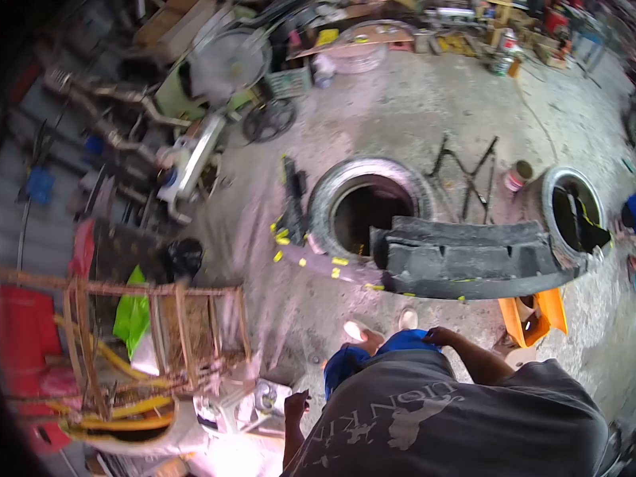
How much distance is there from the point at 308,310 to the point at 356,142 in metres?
1.212

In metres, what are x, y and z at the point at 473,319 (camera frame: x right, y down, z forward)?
(0.952, 0.508, 1.229)

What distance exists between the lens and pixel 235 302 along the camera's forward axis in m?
1.666

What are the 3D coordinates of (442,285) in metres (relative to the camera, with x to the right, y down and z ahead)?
(0.398, 0.154, 0.706)

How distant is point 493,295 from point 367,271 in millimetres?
468

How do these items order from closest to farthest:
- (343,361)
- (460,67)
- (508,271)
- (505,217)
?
(343,361)
(508,271)
(505,217)
(460,67)

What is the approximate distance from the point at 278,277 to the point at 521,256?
1391 millimetres

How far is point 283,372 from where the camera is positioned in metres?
1.451

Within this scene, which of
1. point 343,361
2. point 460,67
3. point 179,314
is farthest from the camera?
point 460,67

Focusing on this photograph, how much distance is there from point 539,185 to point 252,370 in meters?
2.208

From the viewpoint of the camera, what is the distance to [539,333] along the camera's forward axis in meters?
0.997

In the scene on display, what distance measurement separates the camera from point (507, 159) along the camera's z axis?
1245mm

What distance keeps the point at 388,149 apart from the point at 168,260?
1852mm

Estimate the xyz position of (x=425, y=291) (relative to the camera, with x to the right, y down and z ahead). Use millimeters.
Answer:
(336, 170, 703)

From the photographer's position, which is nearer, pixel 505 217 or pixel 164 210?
pixel 505 217

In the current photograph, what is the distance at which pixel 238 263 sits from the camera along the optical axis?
5.651 ft

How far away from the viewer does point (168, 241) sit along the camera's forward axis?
5.562ft

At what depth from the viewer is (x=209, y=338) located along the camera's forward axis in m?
1.616

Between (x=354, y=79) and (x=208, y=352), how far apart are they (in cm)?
247.5

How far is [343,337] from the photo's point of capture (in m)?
1.427

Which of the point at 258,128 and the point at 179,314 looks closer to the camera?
the point at 179,314

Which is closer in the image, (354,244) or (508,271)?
(508,271)

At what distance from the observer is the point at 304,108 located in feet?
5.961
